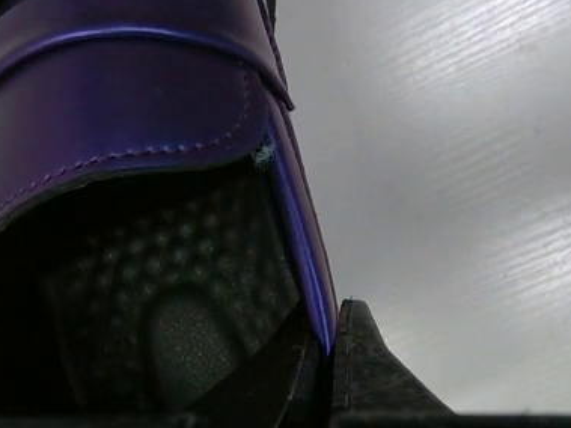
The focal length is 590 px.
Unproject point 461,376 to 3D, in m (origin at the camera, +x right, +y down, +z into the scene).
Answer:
(0.084, 0.077, 0.271)

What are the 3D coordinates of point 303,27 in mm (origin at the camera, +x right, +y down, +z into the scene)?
(9, -82, 266)

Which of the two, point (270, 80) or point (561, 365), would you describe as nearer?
point (270, 80)

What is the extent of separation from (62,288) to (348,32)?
16.3 cm

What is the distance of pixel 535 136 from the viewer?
0.844 ft

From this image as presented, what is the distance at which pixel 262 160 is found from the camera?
4.56 inches

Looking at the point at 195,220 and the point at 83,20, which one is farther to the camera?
the point at 195,220

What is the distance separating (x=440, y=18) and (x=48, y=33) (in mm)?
191

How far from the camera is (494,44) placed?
0.841 feet

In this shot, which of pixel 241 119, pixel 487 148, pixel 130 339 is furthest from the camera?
pixel 487 148

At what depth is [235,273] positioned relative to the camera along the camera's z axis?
0.569ft

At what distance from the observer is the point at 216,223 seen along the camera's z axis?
0.178 metres

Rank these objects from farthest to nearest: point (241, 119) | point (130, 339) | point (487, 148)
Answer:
point (487, 148), point (130, 339), point (241, 119)

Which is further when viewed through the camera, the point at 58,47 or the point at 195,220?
the point at 195,220

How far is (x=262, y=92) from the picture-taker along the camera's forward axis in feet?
0.378

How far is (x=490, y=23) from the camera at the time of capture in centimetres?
25.6

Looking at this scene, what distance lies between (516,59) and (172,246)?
175 millimetres

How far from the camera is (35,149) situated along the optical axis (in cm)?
10.7

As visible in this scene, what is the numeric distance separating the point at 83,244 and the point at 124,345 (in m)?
0.032

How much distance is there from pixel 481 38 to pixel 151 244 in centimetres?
17.2

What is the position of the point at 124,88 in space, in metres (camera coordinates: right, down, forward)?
(-0.028, -0.022, 0.107)

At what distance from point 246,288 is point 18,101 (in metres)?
0.081

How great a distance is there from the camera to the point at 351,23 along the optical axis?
26.4 cm
